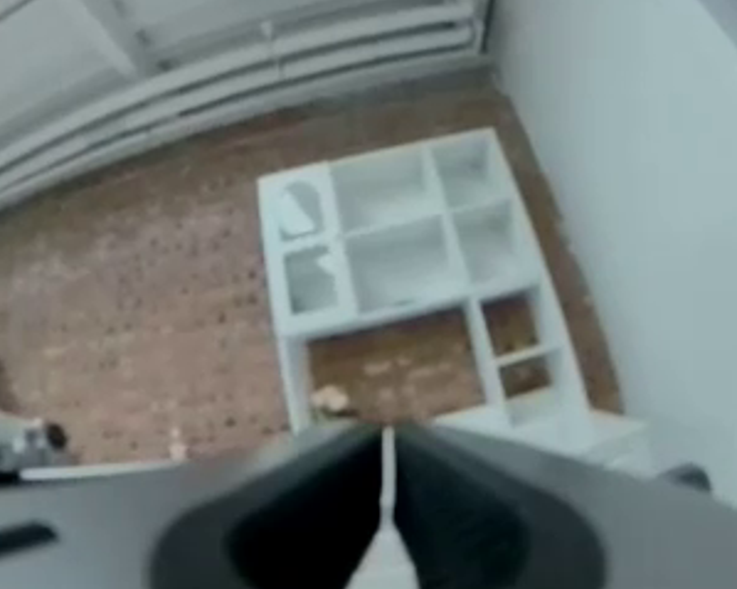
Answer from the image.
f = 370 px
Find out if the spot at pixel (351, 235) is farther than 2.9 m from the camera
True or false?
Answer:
False.
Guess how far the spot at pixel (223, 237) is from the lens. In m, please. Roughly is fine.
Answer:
Roughly 1.7 m.
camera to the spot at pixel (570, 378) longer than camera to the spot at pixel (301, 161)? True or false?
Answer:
False.
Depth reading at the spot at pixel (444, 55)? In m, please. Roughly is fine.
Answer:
Roughly 1.6 m.
